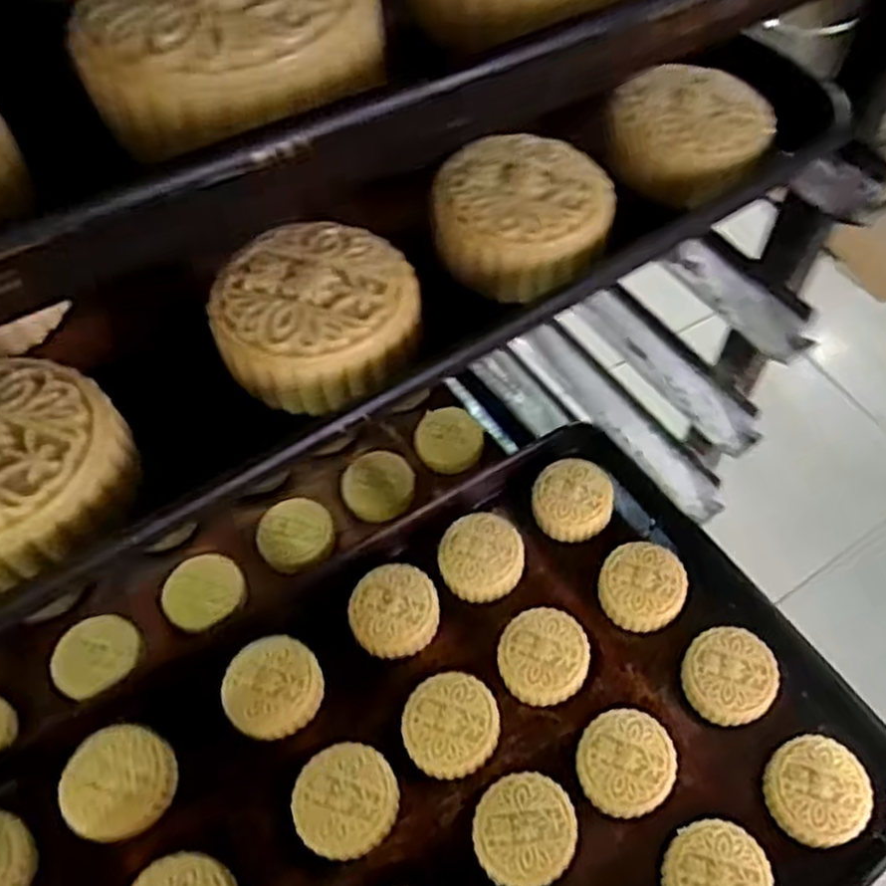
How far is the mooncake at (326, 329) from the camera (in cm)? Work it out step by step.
Opposite edges: (207, 318), (422, 318)
True span ≈ 7.2 cm
Span in pixels = 422 - 207 = 215 px
Focal length ≈ 780 px
Depth = focal length * true span / span in pixels = 780 * 7.2 / 215 = 26.1 cm
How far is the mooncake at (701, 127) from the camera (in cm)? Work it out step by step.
Opposite edges: (606, 133), (776, 133)
True span ≈ 7.1 cm
Span in pixels = 776 - 606 = 170 px
Depth = focal length * true span / span in pixels = 780 * 7.1 / 170 = 32.6 cm
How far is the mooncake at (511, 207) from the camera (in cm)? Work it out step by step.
Opposite edges: (430, 217), (615, 217)
True span ≈ 7.0 cm
Span in pixels = 615 - 430 = 185 px
Depth = focal length * true span / span in pixels = 780 * 7.0 / 185 = 29.5 cm
